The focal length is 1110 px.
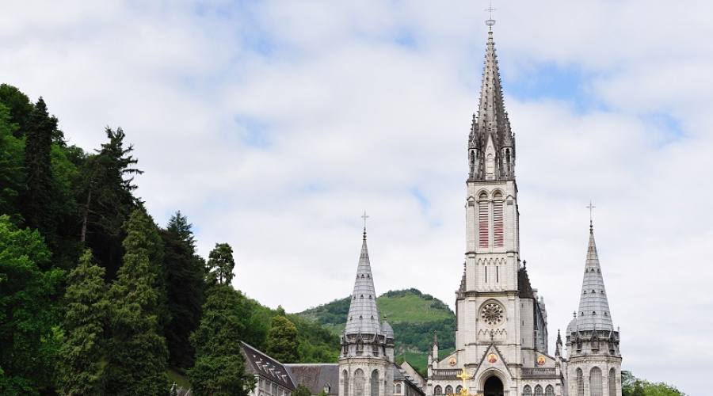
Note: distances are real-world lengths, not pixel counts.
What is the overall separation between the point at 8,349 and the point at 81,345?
5.73 m

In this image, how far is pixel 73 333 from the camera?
2216 inches

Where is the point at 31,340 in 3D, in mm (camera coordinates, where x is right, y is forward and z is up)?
(-14891, 50875, -6511)

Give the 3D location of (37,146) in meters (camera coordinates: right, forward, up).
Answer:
(-20.54, 71.56, 3.34)

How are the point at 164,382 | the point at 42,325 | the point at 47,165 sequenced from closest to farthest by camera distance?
the point at 42,325, the point at 164,382, the point at 47,165

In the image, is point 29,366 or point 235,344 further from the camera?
point 235,344

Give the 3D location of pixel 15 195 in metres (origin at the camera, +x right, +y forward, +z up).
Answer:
(-20.28, 66.06, 0.16)

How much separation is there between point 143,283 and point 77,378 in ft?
26.4

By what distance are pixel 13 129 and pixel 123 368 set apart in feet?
76.7

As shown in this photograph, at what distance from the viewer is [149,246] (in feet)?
227

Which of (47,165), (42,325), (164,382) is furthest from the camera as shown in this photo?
(47,165)

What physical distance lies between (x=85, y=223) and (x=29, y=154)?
6352 mm

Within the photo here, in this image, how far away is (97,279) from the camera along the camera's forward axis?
57.3m

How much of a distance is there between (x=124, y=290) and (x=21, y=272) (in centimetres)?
1101

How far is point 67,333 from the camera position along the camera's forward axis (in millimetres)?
58062

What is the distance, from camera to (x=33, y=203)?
229 ft

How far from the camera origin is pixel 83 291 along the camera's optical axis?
186 ft

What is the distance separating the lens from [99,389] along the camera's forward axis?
185 ft

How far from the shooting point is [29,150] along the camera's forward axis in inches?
2803

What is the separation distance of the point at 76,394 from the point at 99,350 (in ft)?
8.13

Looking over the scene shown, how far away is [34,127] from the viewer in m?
72.4

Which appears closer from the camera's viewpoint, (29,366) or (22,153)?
(29,366)

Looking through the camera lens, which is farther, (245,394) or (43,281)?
(245,394)
